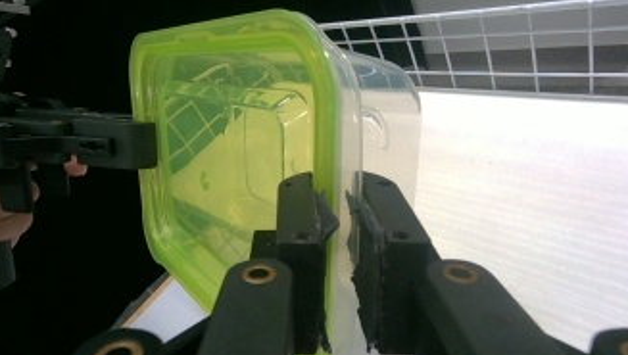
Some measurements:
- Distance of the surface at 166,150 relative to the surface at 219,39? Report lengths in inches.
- Approximately 3.1 inches.
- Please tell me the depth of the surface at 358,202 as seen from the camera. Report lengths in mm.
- Approximately 96 millimetres.
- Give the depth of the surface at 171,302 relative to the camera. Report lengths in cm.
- Approximately 53.5 centimetres.
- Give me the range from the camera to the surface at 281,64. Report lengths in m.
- Approximately 0.166 metres.
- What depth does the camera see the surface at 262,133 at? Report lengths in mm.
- Approximately 184 millimetres.
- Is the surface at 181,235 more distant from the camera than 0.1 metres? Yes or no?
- Yes.
